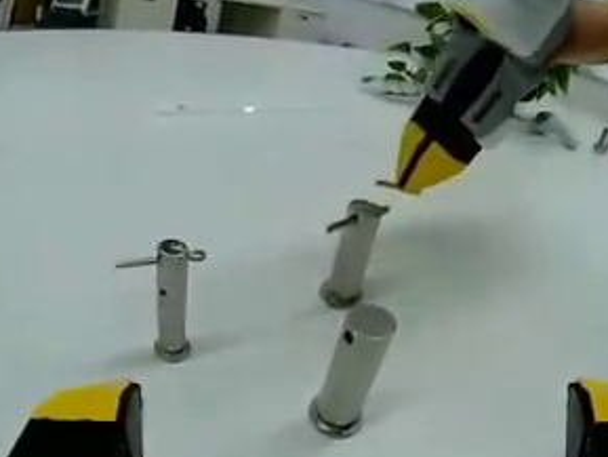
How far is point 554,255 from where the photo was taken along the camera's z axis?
0.385 meters

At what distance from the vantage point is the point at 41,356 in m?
0.185

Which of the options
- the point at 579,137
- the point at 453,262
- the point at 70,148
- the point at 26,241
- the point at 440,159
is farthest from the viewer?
the point at 579,137

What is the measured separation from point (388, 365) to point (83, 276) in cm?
18.2

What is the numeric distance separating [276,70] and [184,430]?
754 millimetres

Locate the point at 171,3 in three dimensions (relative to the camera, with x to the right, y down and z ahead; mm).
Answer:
(-906, -1453, 2583)

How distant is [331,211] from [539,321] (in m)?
0.191

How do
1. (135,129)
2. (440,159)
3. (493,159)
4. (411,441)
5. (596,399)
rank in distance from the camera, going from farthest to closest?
(493,159), (135,129), (440,159), (411,441), (596,399)

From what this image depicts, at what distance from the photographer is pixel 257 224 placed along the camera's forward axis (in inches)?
13.15

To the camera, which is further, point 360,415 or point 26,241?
point 26,241

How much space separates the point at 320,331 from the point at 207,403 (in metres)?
0.082

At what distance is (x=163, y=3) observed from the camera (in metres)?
2.553

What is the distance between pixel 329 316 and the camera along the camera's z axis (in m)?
0.261

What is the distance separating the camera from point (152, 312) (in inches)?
9.13

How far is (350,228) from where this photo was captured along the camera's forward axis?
246mm

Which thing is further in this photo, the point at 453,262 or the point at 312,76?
the point at 312,76

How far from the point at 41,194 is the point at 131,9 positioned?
8.985ft

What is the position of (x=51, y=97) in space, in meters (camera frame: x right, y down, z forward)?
(-0.314, -0.152, 0.469)

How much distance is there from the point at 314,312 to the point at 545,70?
0.688 ft

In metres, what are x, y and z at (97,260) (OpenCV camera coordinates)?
(-0.128, 0.021, 0.256)

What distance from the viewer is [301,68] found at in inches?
35.24

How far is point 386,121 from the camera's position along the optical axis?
0.670 m

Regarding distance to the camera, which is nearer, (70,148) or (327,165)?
(70,148)
